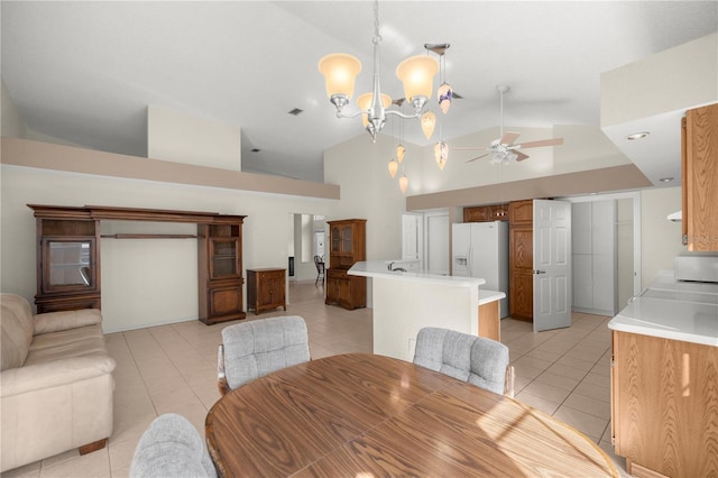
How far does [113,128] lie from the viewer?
5633 mm

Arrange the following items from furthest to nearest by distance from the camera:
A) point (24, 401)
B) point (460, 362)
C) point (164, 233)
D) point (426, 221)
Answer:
point (426, 221) → point (164, 233) → point (24, 401) → point (460, 362)

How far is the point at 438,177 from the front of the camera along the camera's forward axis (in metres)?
6.95

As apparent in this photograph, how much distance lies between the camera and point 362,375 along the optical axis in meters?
1.50

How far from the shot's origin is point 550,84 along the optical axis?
12.2ft

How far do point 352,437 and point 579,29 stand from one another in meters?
3.42

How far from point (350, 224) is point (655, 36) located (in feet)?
16.3

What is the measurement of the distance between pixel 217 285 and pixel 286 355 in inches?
158

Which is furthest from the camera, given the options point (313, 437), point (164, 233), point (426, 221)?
point (426, 221)

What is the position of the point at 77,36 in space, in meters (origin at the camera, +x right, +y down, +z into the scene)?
(-3.04, -2.19, 3.37)

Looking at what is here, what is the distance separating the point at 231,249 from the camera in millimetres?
5613

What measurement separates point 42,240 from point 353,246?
184 inches

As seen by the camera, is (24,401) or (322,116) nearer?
(24,401)

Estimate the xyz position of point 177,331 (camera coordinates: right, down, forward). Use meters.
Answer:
(-2.85, 1.45, 4.90)

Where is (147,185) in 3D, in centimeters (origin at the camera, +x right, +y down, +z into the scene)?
(-346, -87, 510)

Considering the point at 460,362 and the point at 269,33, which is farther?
the point at 269,33

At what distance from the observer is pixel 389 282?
3422 mm

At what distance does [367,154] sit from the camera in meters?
6.45

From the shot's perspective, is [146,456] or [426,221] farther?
[426,221]

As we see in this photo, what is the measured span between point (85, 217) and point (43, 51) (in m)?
1.97

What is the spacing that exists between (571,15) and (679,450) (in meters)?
3.01

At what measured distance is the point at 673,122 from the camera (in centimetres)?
193

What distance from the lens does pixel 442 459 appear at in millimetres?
917
